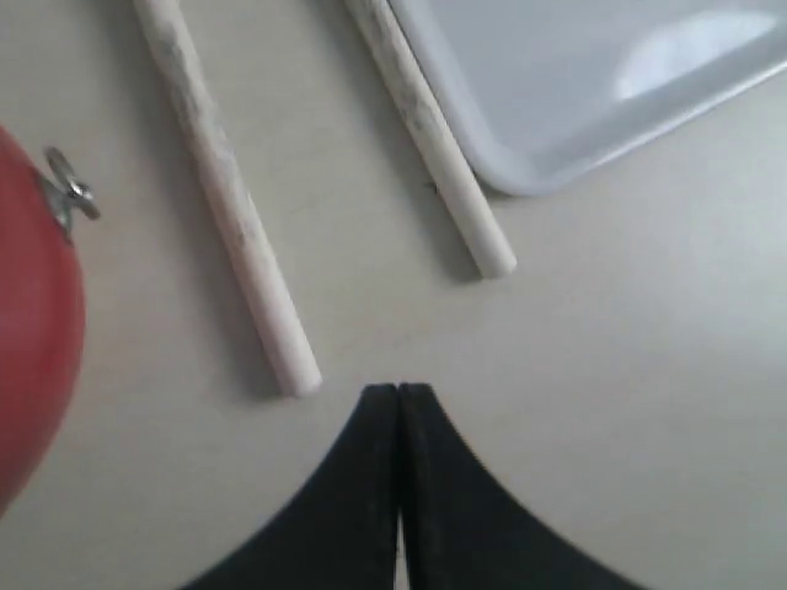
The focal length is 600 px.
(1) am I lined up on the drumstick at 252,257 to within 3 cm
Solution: No.
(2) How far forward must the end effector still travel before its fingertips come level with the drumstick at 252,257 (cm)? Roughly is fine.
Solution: 10 cm.
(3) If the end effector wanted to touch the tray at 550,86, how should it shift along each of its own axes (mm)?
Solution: 64 mm to the right, 54 mm up and 161 mm forward.
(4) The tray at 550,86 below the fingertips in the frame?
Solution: No.
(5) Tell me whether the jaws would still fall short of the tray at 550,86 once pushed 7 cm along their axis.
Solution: Yes.
